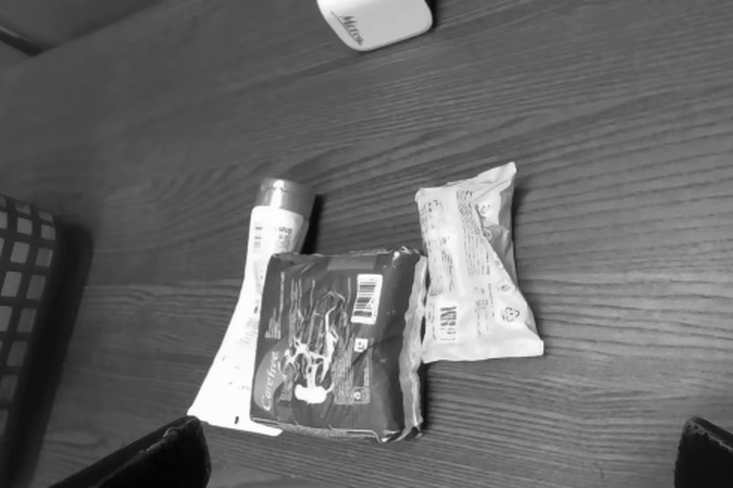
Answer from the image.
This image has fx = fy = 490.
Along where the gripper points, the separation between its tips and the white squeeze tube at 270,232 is 11.6in.
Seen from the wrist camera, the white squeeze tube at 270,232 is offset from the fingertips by 5.4in left.
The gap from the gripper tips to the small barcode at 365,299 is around 9.1in.
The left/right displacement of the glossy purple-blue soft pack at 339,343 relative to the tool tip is 2.6in left.
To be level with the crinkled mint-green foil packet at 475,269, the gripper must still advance 8.7in.
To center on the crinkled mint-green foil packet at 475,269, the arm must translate right.
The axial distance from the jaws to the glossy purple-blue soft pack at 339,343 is 7.8in.
